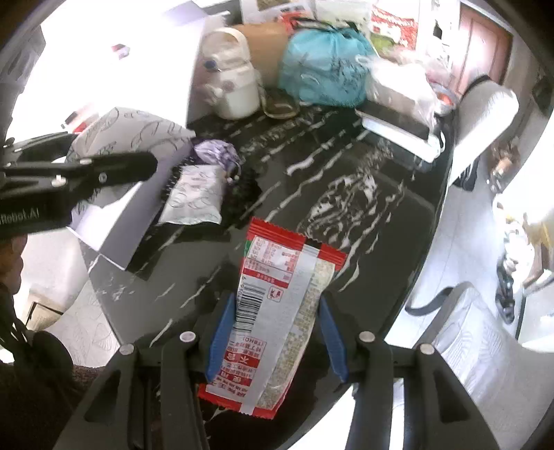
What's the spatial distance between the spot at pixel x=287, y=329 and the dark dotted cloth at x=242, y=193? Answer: approximately 202 millimeters
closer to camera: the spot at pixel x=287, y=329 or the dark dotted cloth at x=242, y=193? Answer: the spot at pixel x=287, y=329
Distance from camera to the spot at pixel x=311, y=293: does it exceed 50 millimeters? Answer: yes
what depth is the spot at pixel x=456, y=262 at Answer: approximately 818 millimeters
